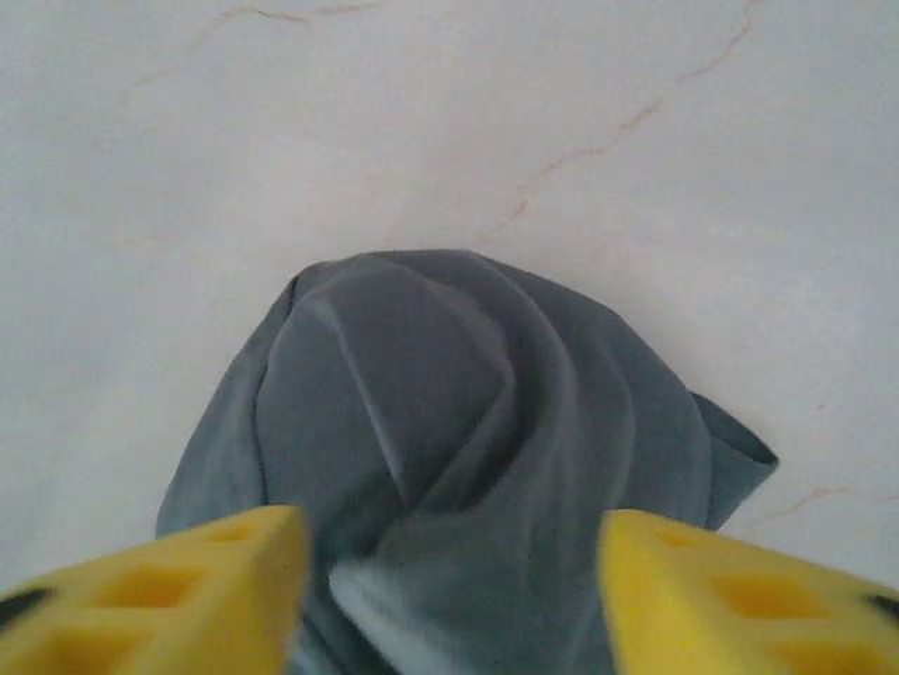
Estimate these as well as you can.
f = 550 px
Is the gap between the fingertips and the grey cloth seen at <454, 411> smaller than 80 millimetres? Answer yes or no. Yes
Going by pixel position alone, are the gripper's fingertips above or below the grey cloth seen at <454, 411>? Below
